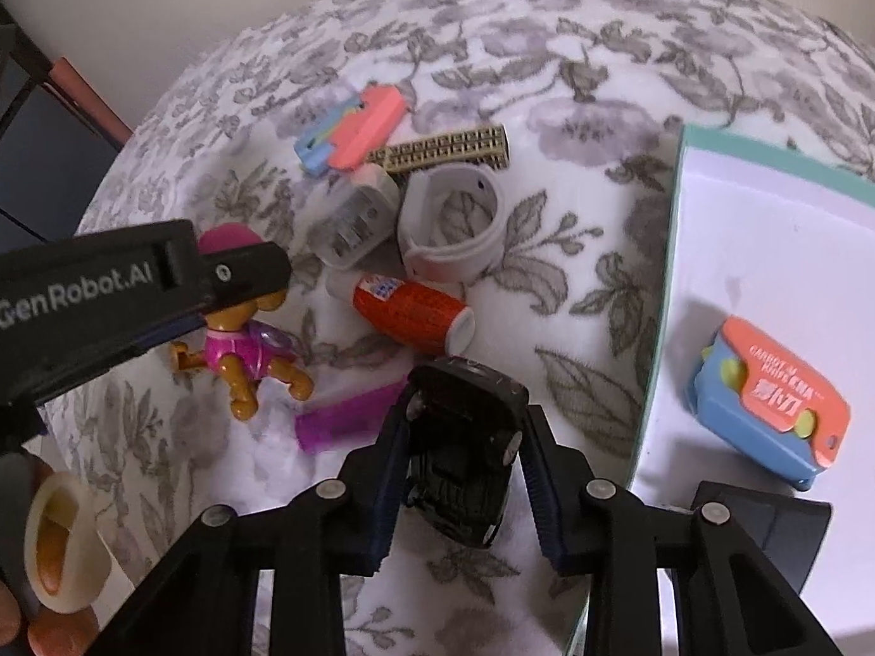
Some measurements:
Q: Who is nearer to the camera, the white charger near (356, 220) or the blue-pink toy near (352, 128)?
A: The nearer one is the white charger.
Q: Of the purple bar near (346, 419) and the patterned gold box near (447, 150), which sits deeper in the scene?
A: The more distant is the patterned gold box.
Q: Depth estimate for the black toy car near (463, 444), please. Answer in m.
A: 0.102 metres.
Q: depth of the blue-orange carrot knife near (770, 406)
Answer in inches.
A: 3.9 inches or so.
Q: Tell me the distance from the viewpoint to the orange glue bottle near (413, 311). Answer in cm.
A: Roughly 15.3 centimetres.
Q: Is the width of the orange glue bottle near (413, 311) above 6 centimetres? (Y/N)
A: N
